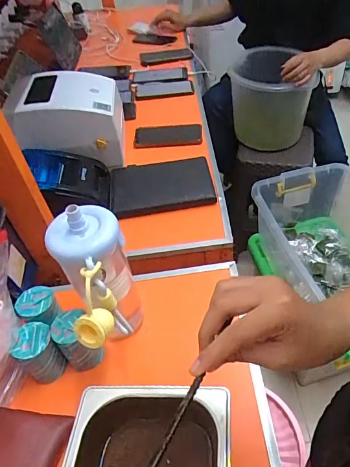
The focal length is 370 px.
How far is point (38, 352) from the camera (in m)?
0.467
